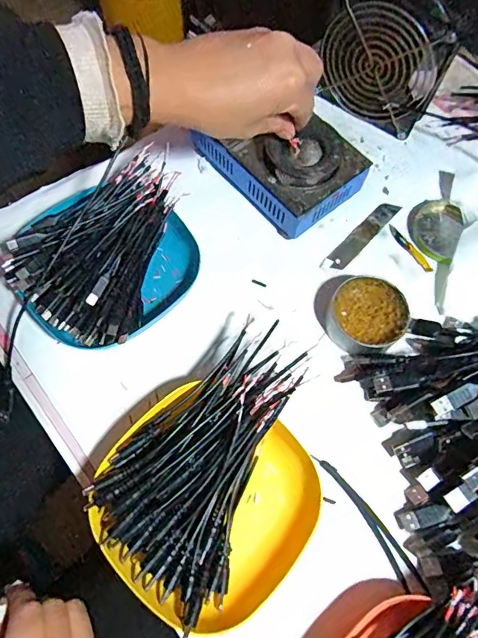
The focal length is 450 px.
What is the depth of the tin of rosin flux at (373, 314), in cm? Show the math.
Edges: (325, 318), (411, 318)
Real span across the view ≈ 7.2 cm
Span in the image = 411 − 325 = 86 px
Distance = focal length × real span ÷ span in the image = 450 × 7.2 ÷ 86 = 37.7 cm
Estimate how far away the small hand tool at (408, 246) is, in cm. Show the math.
Edges: (389, 227), (432, 271)
Real span across the view ≈ 5.8 cm
Span in the image = √((432 − 389)² + (271 − 227)²) = 62 px
Distance = focal length × real span ÷ span in the image = 450 × 5.8 ÷ 62 = 42.1 cm
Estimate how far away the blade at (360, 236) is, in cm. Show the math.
Edges: (330, 268), (394, 205)
Real span across the view ≈ 8.5 cm
Span in the image = √((394 − 330)² + (268 − 205)²) = 90 px
Distance = focal length × real span ÷ span in the image = 450 × 8.5 ÷ 90 = 42.5 cm
